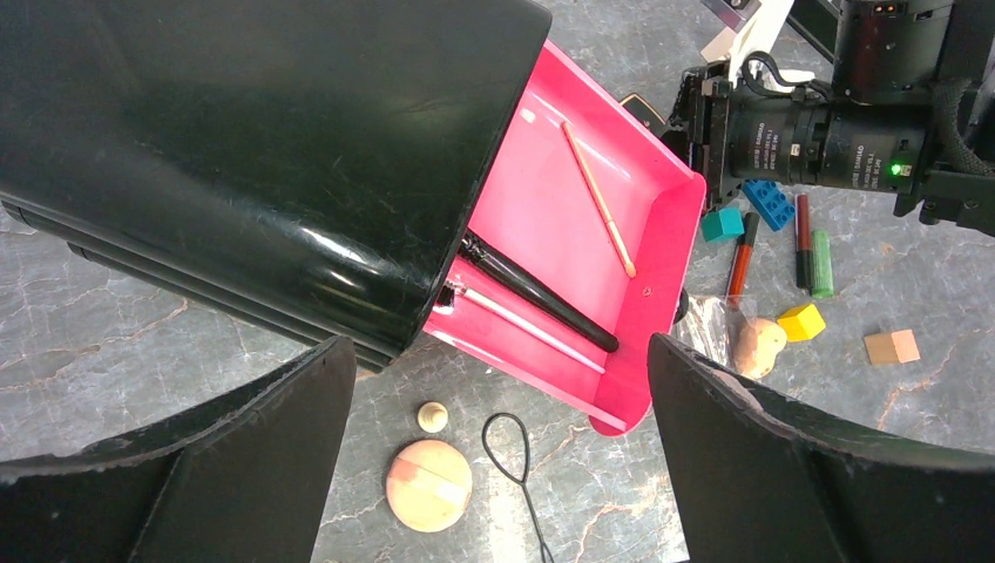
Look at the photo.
Which way sideways should the yellow block at pixel (803,323) move so that it sits halfway across the photo horizontally? -> left
Seen from the wrist camera, is moving the thin white stick at pixel (481,299) toward the yellow block at pixel (803,323) a move to the right or to the left? -> right
Which way, closer to the camera or farther from it, must the thin white stick at pixel (481,299) be carried to arrive at the yellow block at pixel (803,323)? -> farther
